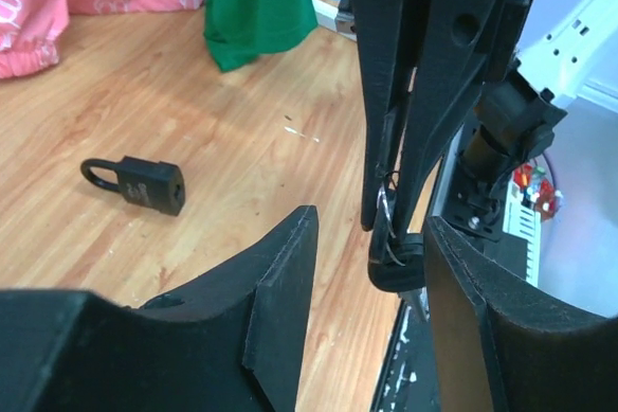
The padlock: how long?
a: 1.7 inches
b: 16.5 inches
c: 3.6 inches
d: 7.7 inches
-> c
